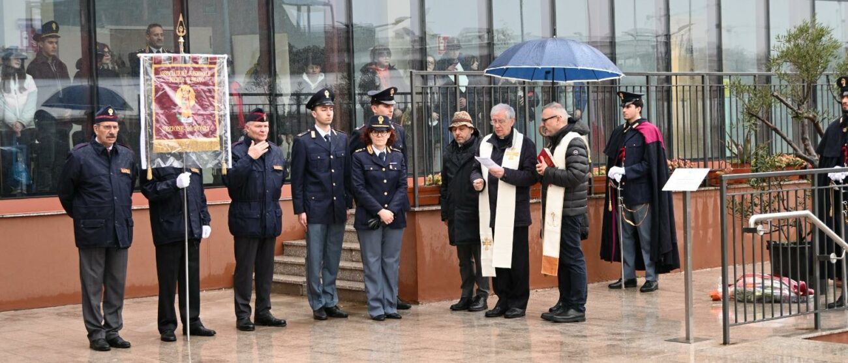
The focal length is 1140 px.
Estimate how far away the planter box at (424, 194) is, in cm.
1084.4
